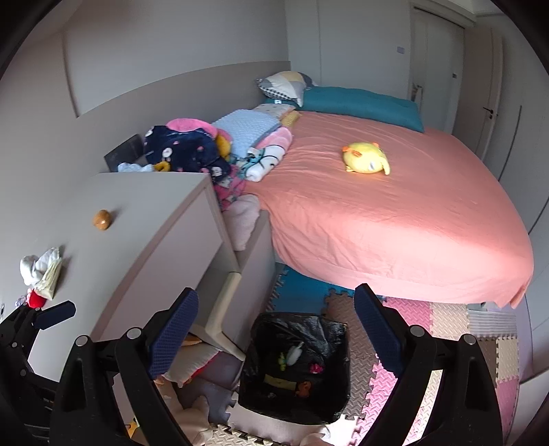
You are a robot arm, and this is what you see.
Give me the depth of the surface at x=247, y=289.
698mm.
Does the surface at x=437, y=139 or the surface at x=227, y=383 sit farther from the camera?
The surface at x=437, y=139.
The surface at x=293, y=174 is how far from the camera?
849mm.
